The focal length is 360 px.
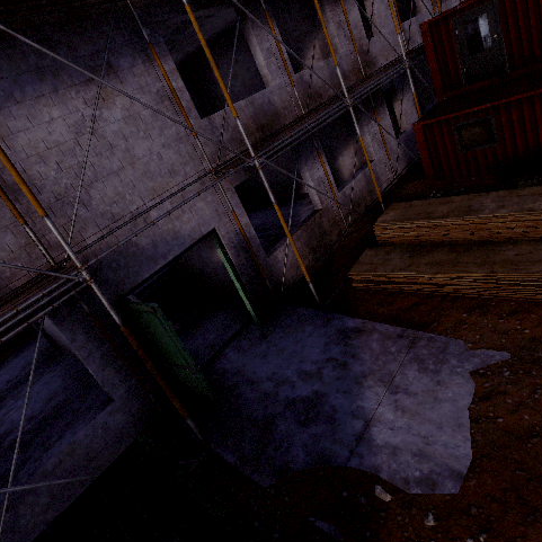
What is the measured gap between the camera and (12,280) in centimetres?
588

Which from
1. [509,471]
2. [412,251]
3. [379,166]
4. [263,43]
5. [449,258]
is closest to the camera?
[509,471]

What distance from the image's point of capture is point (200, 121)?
8.33 metres

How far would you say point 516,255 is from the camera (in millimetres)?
7323

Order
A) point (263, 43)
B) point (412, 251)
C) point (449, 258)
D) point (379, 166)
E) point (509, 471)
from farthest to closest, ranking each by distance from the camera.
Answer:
1. point (379, 166)
2. point (263, 43)
3. point (412, 251)
4. point (449, 258)
5. point (509, 471)

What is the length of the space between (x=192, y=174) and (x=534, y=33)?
10865 millimetres

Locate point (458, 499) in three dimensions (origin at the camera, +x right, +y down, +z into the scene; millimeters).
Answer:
(2373, 2906, 4953)

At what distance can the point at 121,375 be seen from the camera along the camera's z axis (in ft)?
23.8

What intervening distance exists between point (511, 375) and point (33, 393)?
1262cm

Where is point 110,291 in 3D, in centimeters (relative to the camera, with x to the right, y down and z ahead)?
(-320, 38, 704)

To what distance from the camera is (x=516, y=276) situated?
6.94 m

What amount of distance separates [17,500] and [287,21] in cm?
1576

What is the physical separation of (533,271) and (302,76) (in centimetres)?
816

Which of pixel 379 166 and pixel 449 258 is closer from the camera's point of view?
pixel 449 258

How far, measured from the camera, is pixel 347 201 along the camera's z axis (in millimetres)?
12655

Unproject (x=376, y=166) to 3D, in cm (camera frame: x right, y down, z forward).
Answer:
(405, -410, 1397)

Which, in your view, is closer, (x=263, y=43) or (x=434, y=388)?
(x=434, y=388)

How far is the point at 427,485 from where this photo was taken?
5.21 meters

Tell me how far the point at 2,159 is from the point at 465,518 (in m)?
7.28

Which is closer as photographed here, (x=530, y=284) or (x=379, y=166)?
(x=530, y=284)

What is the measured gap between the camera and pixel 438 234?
8.96 m

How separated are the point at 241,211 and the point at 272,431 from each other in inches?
206

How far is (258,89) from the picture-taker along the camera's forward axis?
1562 centimetres
